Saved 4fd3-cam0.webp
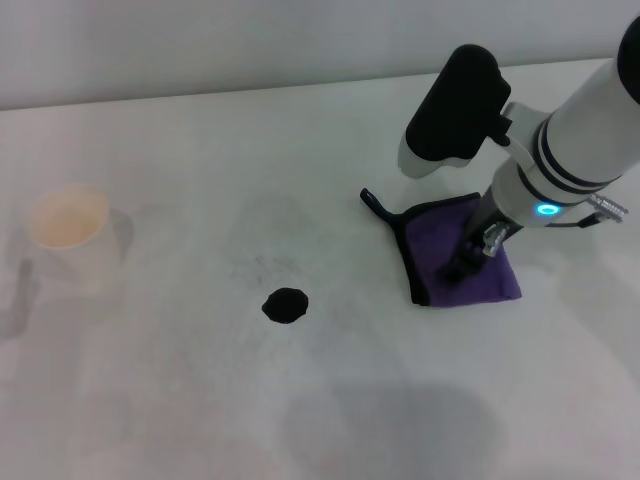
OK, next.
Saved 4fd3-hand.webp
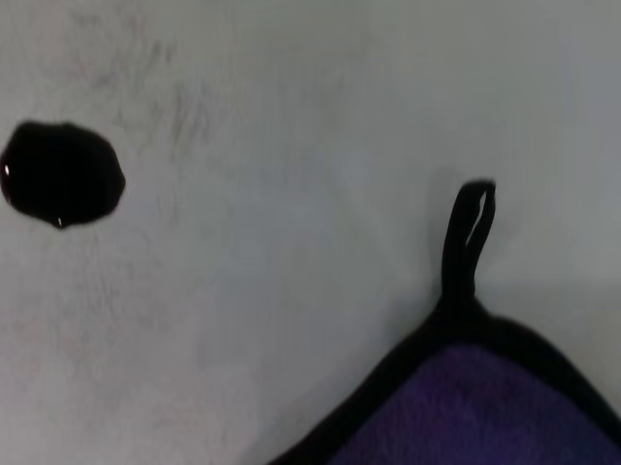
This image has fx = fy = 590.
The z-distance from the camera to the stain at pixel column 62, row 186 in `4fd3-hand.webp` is 209 mm.
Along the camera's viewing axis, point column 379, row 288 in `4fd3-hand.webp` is 219 mm out.
